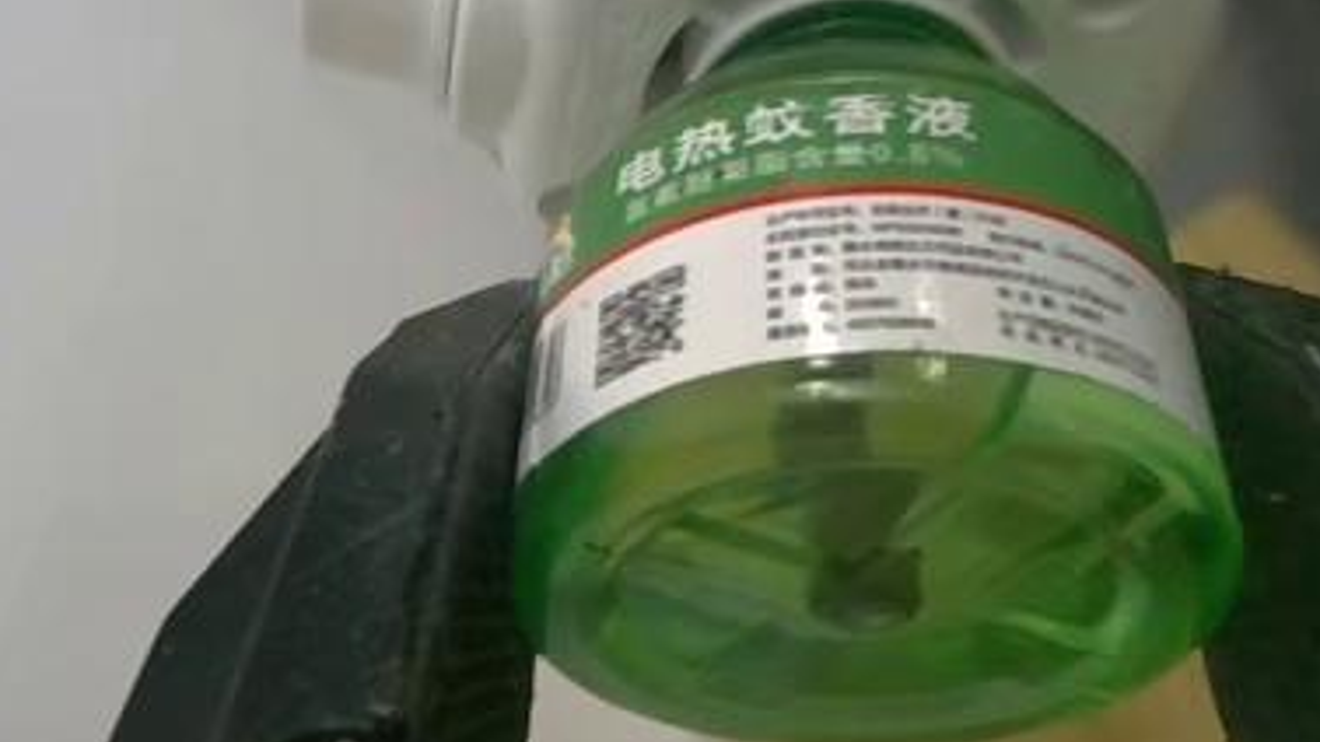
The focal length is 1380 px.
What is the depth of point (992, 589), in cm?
8.0
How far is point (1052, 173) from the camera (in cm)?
7.8
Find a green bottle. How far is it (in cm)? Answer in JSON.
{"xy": [873, 484], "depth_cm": 7.2}
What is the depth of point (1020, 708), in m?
0.09
